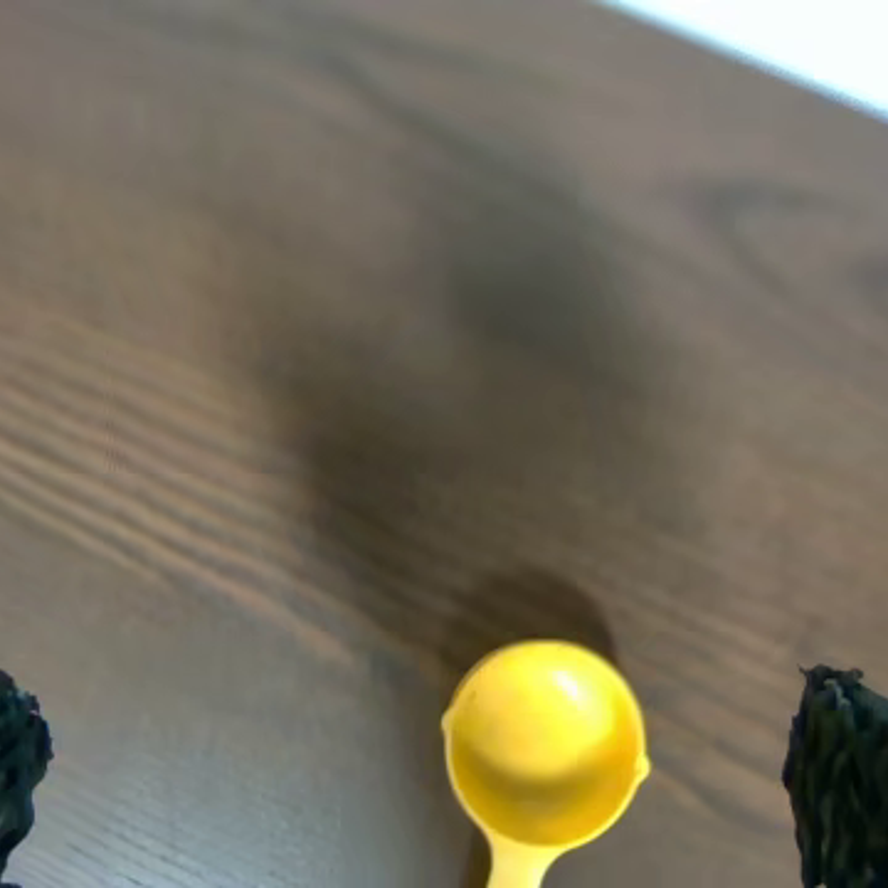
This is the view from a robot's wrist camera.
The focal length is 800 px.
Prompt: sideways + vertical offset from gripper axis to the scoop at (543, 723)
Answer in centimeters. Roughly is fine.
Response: 4cm to the right and 13cm down

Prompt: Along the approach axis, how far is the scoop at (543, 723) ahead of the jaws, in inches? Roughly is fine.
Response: roughly 5in

